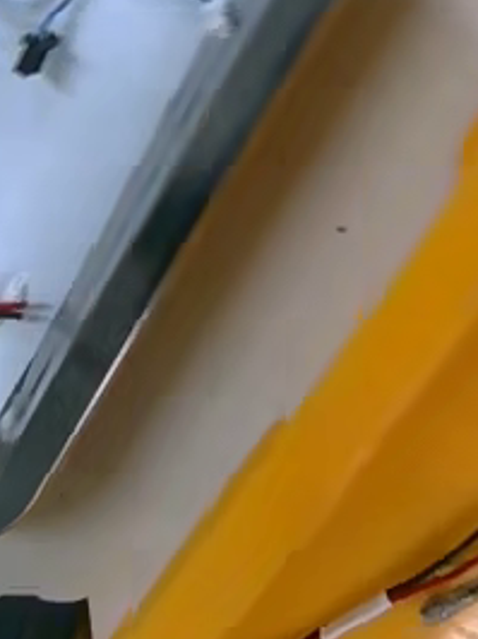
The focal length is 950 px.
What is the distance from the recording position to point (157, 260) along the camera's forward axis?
8.17 inches

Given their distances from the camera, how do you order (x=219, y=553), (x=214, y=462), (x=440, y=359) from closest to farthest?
(x=440, y=359) → (x=219, y=553) → (x=214, y=462)

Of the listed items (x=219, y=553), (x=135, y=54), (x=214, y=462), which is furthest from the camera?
(x=214, y=462)

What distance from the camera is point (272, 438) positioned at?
18.2 centimetres

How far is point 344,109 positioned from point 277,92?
37 millimetres

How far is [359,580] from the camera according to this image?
26.7 cm

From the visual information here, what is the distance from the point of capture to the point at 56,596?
0.981 feet

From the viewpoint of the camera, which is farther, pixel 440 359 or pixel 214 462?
pixel 214 462

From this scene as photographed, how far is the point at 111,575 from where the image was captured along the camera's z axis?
290 mm

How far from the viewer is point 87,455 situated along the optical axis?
0.275m

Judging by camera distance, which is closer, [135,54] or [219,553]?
[219,553]

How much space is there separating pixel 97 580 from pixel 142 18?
16.5cm

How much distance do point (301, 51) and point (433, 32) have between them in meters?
0.042

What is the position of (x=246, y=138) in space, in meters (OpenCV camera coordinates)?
(0.001, -0.037, 0.191)

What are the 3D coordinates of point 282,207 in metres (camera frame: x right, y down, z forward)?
(0.011, -0.028, 0.232)

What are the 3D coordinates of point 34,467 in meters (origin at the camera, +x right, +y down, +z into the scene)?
(-0.049, 0.034, 0.240)

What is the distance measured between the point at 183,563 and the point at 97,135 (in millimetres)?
99

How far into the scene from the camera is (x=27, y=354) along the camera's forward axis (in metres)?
0.258

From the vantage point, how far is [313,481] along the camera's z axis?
0.180 metres

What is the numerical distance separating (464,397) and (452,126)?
0.224ft

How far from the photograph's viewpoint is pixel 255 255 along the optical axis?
0.238 metres

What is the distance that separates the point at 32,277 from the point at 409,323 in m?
0.120
